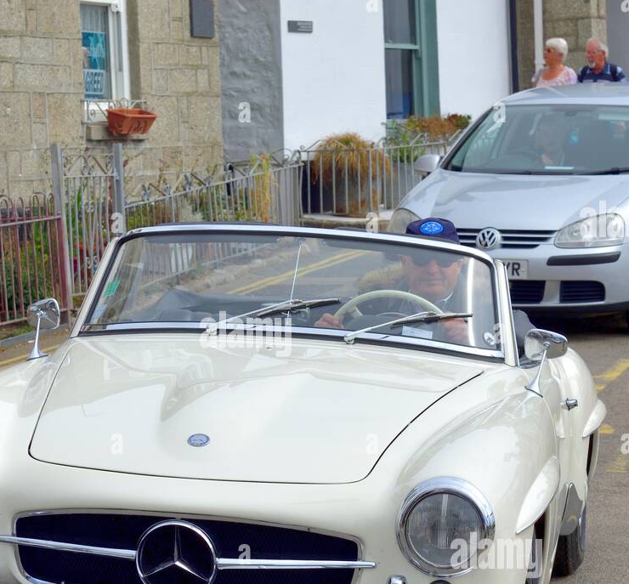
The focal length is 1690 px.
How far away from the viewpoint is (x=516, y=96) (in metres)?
13.9

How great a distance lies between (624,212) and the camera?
11959 millimetres

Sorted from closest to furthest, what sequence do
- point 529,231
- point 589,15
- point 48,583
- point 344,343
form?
point 48,583
point 344,343
point 529,231
point 589,15

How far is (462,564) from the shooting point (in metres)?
4.58

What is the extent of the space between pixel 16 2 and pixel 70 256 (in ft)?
8.78

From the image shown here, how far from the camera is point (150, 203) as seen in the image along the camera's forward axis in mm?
15439

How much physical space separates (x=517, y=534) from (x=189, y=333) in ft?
5.53

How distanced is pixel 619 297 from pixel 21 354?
4359mm

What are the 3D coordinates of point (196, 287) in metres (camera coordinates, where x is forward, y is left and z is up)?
(6.23, 0.43, 0.02)

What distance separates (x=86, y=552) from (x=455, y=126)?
17171 mm

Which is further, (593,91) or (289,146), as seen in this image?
(289,146)

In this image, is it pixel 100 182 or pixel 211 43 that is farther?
pixel 211 43

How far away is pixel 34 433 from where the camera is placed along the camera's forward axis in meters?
5.00

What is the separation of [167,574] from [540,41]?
63.6ft

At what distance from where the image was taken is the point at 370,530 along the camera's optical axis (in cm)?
459

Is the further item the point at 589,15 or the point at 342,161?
the point at 589,15

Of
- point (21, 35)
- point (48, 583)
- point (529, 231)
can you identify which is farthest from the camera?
point (21, 35)

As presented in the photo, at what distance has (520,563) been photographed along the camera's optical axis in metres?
4.72

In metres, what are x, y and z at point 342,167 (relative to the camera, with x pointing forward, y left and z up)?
(19.07, -0.32, 1.40)

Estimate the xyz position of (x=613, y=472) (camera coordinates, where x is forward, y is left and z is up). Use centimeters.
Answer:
(860, -151, -91)

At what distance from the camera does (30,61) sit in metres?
15.4

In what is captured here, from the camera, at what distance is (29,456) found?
487 cm

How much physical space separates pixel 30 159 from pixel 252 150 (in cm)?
423
